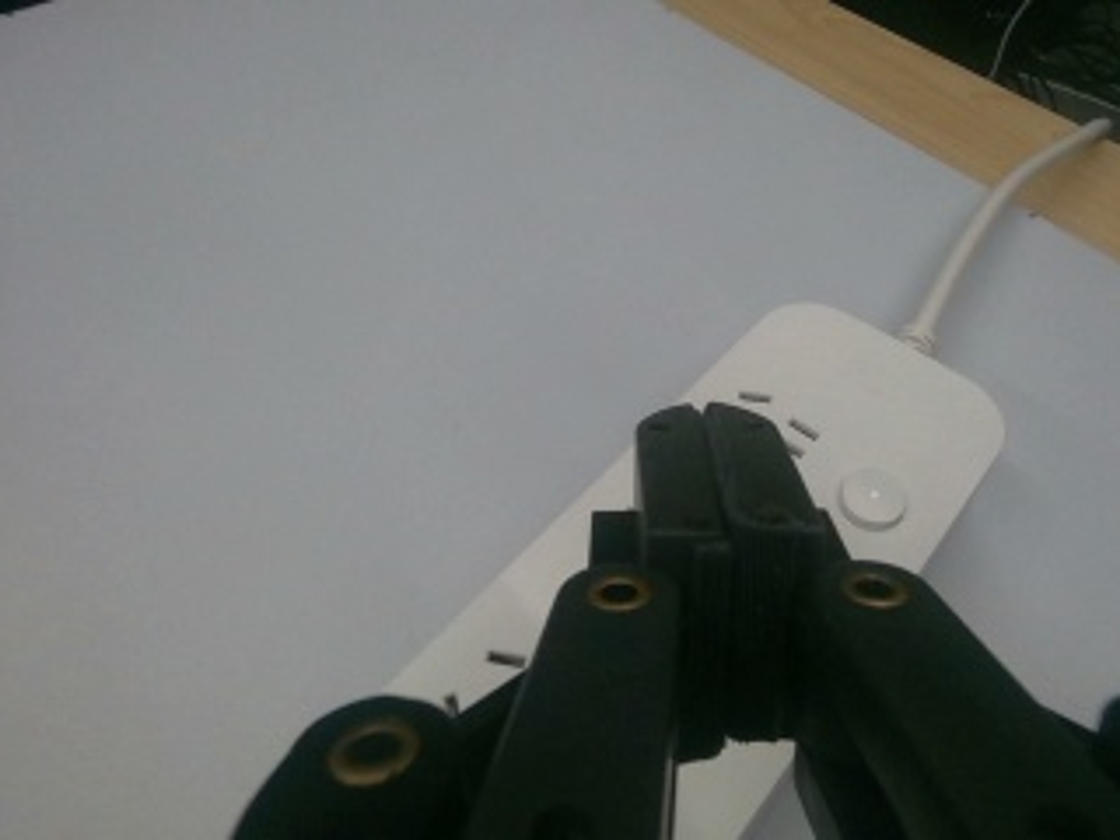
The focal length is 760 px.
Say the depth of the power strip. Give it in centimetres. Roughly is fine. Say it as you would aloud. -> eighteen centimetres
